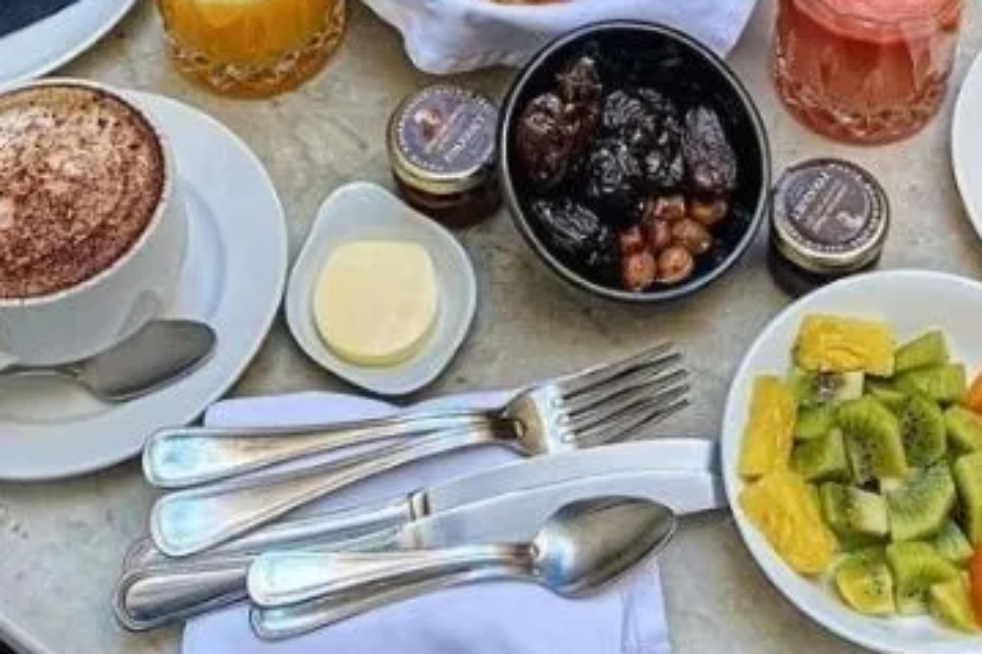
Question: What's larger, the dinner fork at (392, 444) or the table spoon at (381, 581)?
Answer: The dinner fork, in real size.

Question: Determine the length of the dinner knife at (428, 518). (Unit: cm)
Answer: Probably 23 cm.

Question: Quick check: how far is the dinner fork at (392, 444) from the dinner knife at (428, 518)? (Unit: cm)
Answer: Somewhere around 3 cm.

Question: depth from camera for the table spoon at (381, 581)
(Unit: cm)
Answer: About 122 cm from the camera.

